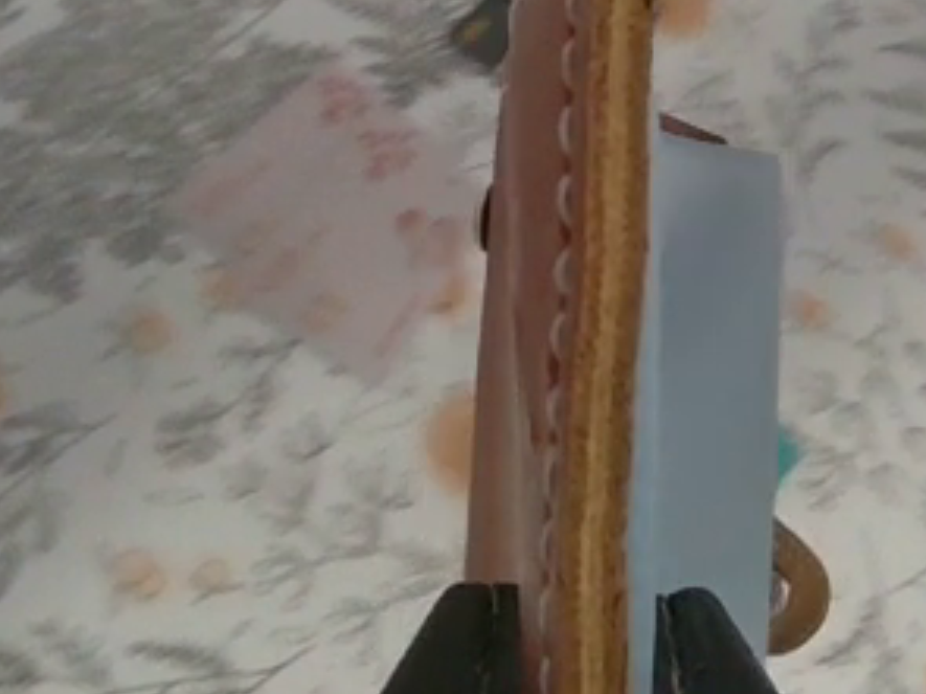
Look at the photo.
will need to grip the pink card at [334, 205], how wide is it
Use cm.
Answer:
7.9 cm
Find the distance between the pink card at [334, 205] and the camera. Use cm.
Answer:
42.8 cm
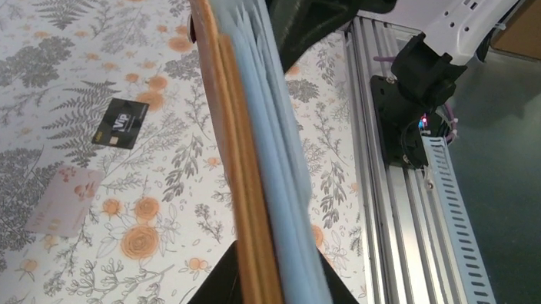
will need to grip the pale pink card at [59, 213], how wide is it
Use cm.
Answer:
5.6 cm
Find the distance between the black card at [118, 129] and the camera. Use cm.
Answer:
45.2 cm
